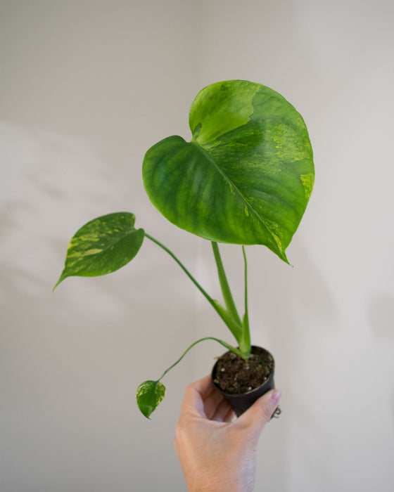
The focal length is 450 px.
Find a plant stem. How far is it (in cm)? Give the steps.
Pixel: (245, 322)
Endpoints: (243, 247), (248, 358)
Apparent span = √((248 - 243)² + (358 - 247)²) = 111 px
Actual span ≈ 11.2 cm
Depth = focal length × actual span / apparent span = 450 × 11.2 / 111 = 45.4 cm
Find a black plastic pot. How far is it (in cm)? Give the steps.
Pixel: (249, 396)
Endpoints: (223, 396), (273, 389)
Apparent span = √((273 - 223)² + (396 - 389)²) = 50 px
Actual span ≈ 5.0 cm
Depth = focal length × actual span / apparent span = 450 × 5.0 / 50 = 45.0 cm
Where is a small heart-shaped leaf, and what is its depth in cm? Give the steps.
Pixel: (102, 246)
Endpoints: (53, 287), (134, 225)
Apparent span = √((134 - 53)² + (287 - 225)²) = 102 px
Actual span ≈ 8.5 cm
Depth = focal length × actual span / apparent span = 450 × 8.5 / 102 = 37.5 cm
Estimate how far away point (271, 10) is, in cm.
58.7
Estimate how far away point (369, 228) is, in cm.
48.8
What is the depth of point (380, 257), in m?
0.48
